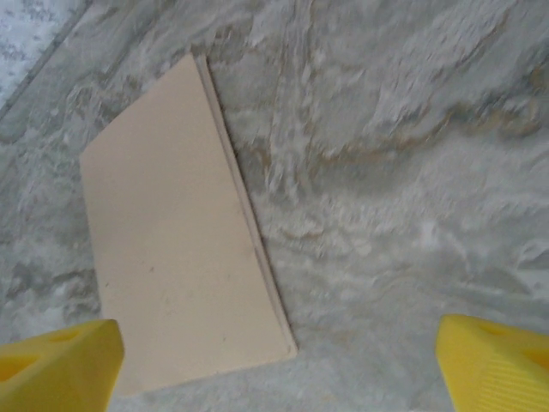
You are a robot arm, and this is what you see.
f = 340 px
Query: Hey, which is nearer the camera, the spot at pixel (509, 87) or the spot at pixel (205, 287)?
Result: The spot at pixel (509, 87).
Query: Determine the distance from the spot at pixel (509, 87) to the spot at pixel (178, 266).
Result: ~31.5 centimetres.
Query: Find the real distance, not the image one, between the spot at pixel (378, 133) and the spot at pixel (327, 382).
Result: ~18.9 centimetres.
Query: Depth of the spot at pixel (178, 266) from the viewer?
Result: ~35.1 centimetres.
